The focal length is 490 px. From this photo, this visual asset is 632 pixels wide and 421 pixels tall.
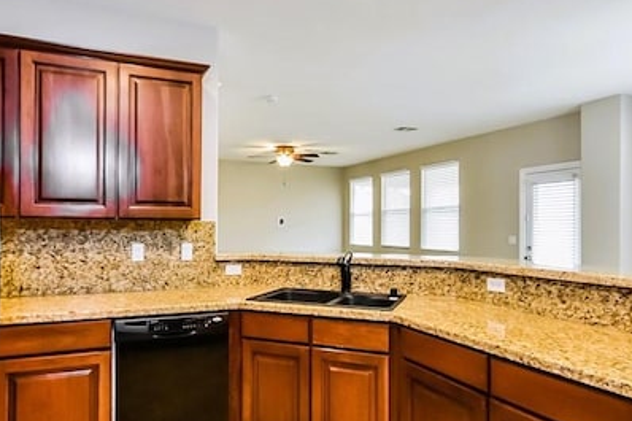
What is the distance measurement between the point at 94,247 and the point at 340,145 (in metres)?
5.55

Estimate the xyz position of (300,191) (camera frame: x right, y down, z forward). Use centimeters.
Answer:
(-36, -41, 1046)

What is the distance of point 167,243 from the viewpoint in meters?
3.13

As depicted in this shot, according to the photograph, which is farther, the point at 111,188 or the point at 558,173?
the point at 558,173

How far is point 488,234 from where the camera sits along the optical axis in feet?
23.1

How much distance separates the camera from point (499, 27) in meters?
3.40

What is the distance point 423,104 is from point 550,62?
4.88ft

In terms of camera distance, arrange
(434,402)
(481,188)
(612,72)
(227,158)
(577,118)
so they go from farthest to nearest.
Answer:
(227,158)
(481,188)
(577,118)
(612,72)
(434,402)

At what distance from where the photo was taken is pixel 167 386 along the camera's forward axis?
8.03 feet

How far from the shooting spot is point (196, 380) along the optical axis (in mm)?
2526

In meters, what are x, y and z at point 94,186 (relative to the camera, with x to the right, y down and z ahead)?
(-1.27, -0.14, 2.68)

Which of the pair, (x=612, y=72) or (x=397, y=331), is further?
(x=612, y=72)

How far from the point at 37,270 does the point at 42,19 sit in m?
1.49

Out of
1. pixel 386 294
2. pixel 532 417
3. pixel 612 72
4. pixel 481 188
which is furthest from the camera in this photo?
pixel 481 188

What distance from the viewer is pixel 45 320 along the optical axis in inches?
87.0

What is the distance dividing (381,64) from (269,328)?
8.15ft

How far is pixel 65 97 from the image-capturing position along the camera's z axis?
2626mm

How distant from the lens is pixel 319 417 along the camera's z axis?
2.54 m

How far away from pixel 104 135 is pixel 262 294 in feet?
4.32

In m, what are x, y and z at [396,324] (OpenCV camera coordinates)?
(0.38, 0.56, 2.40)

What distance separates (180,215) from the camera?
292 cm

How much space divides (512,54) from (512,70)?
0.42 meters

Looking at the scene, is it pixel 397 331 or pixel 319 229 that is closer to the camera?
pixel 397 331
